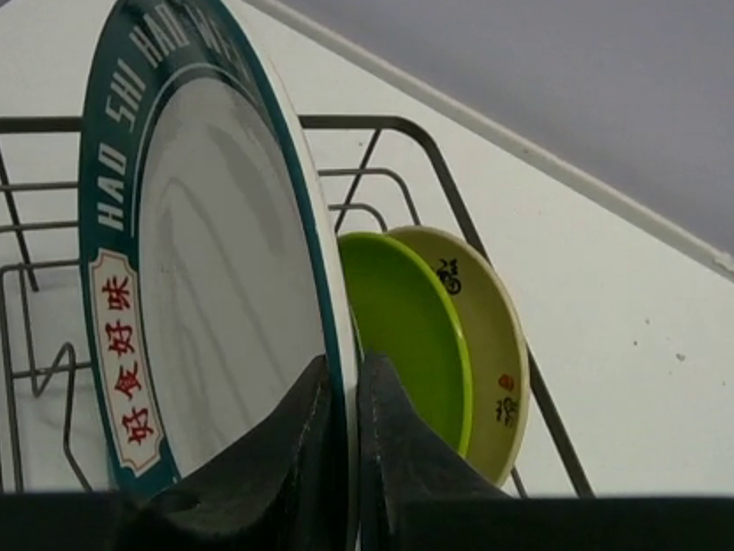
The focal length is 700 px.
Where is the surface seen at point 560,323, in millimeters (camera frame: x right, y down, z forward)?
(139, 34, 499)

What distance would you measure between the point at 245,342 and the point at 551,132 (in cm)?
45.9

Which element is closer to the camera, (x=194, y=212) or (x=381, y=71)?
(x=194, y=212)

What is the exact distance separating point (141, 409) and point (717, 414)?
16.58 inches

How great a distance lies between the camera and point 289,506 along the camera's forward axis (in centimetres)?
7.2

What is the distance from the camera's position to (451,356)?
0.285 meters

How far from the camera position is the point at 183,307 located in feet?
0.779

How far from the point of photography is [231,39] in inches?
6.21

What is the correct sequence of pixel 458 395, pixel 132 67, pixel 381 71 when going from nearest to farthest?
1. pixel 132 67
2. pixel 458 395
3. pixel 381 71

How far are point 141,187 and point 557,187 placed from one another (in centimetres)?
41.0

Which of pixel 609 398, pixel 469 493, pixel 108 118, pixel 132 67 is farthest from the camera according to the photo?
pixel 609 398

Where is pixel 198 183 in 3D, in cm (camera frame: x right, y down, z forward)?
(-5.2, -2.8, 21.4)

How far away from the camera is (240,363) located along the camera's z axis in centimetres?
21.0

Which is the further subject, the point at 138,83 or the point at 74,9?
the point at 74,9

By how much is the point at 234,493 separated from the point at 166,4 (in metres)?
0.147

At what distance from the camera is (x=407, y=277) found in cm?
30.8

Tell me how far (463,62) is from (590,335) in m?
0.247

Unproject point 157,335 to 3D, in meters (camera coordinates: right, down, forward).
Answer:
(-0.077, 0.022, 0.256)

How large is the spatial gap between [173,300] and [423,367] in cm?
11.0

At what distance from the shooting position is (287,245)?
178mm

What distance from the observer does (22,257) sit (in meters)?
0.390

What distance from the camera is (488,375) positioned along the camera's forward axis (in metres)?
0.299

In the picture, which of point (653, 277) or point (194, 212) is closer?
point (194, 212)
